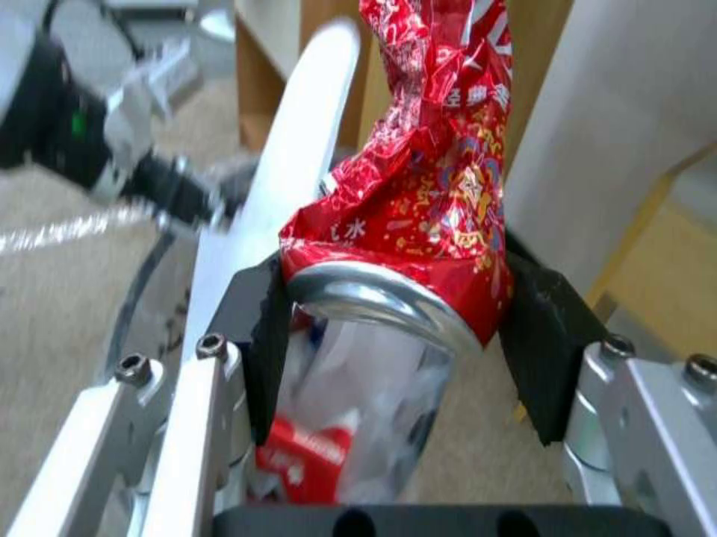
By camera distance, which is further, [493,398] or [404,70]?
[493,398]

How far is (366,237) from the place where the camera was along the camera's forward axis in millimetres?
105

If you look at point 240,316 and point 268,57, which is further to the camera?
point 268,57

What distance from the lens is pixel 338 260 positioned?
0.099 metres

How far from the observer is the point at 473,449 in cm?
55.7

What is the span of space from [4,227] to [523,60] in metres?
1.018

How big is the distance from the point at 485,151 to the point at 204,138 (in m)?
0.962

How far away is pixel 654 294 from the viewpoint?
0.444 metres

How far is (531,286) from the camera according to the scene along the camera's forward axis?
101 mm

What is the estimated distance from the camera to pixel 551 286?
3.95 inches

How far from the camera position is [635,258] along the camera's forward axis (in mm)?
452

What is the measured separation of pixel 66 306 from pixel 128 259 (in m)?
0.113

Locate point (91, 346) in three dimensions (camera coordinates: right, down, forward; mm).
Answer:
(-427, 89, 571)

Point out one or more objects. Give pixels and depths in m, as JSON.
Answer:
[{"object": "can", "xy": [426, 186], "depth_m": 0.105}]

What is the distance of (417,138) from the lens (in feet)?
0.338

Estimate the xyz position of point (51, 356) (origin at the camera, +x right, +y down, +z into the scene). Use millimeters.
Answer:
(-472, 98, 550)

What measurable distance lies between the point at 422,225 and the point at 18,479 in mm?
585

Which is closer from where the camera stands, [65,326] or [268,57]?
[65,326]
